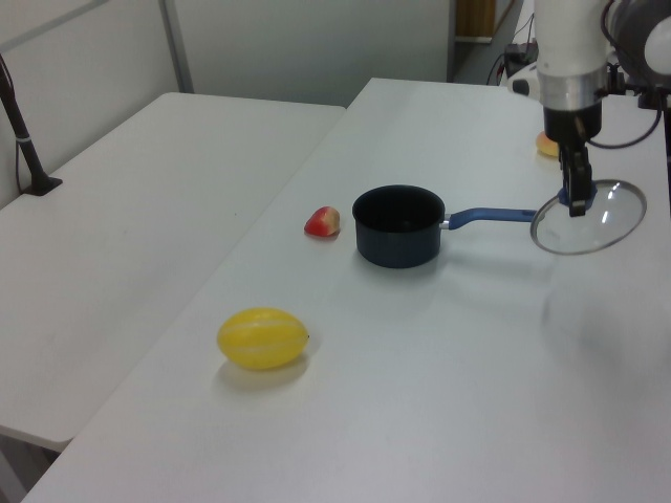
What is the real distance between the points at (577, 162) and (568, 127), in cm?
5.1
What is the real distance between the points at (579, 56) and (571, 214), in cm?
24.7
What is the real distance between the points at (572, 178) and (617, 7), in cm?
22.3
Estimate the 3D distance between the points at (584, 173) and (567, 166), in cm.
4.6
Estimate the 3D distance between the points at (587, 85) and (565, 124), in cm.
6.1
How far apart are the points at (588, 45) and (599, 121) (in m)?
0.120
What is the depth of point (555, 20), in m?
0.773
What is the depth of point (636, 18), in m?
0.695
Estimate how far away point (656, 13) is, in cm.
68.2
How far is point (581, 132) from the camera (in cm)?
86.1
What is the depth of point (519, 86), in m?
0.891
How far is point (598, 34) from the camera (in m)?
0.778
